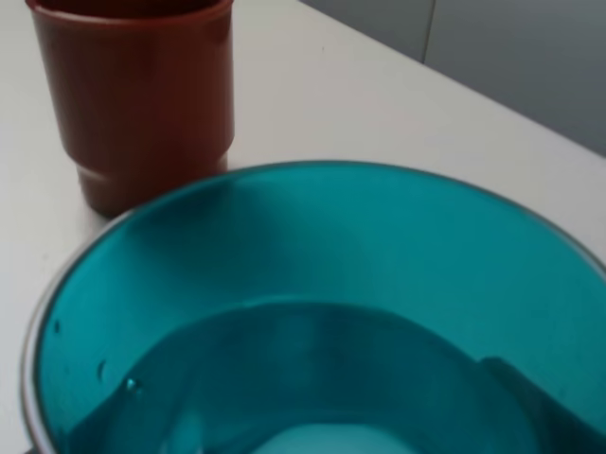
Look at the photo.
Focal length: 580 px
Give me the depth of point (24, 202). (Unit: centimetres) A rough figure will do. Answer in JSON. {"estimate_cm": 28}
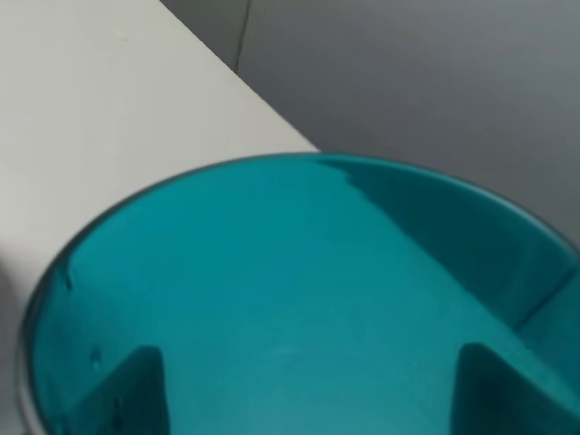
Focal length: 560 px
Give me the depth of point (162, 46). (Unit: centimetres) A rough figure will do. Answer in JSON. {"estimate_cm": 42}
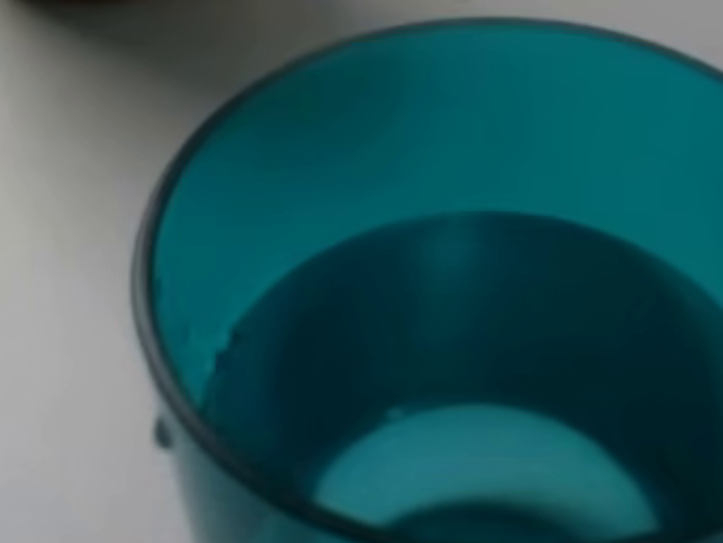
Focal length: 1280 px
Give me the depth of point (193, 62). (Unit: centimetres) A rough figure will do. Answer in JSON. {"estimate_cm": 30}
